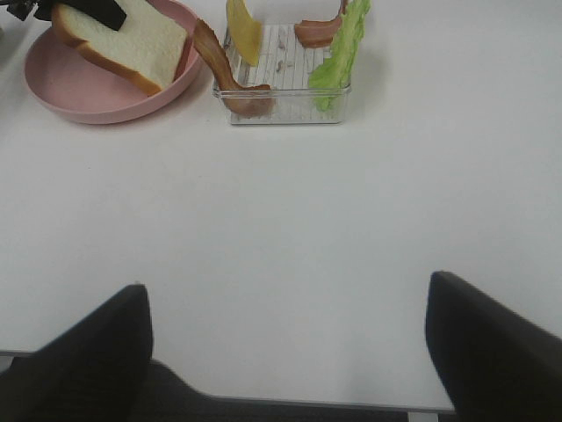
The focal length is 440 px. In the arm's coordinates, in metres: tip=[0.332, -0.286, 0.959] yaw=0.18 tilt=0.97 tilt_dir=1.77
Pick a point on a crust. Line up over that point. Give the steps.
Crust: at (63, 34)
Going straight down, the gripper lands: below the image
Gap right in the image ≈ -0.200 m
Gap up in the image ≈ 0.317 m
Image right, in the arm's axes = (cos(yaw), sin(yaw)) = (cos(0.18), sin(0.18)) = (0.984, 0.179)
Image up, in the arm's axes = (-sin(yaw), cos(yaw)) = (-0.179, 0.984)
Move = gap right * image right + gap up * image up = -0.200 * (0.984, 0.179) + 0.317 * (-0.179, 0.984) = (-0.254, 0.276) m
Goal = tip + move = (0.332, -0.286) + (-0.254, 0.276) = (0.078, -0.010) m
Distance to move = sqrt((-0.254)^2 + 0.276^2) = 0.375 m
Lined up to begin with (within 0.02 m)? 0.375 >= 0.02, so no
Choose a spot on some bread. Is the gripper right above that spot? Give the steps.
Bread: at (143, 52)
Going straight down, the gripper lands: below the image
Gap right in the image ≈ -0.144 m
Gap up in the image ≈ 0.349 m
Image right, in the arm's axes = (cos(yaw), sin(yaw)) = (cos(0.18), sin(0.18)) = (0.984, 0.179)
Image up, in the arm's axes = (-sin(yaw), cos(yaw)) = (-0.179, 0.984)
Move = gap right * image right + gap up * image up = -0.144 * (0.984, 0.179) + 0.349 * (-0.179, 0.984) = (-0.204, 0.318) m
Goal = tip + move = (0.332, -0.286) + (-0.204, 0.318) = (0.128, 0.032) m
Distance to move = sqrt((-0.204)^2 + 0.318^2) = 0.378 m
Lined up (within 0.02 m)? 0.378 >= 0.02, so no
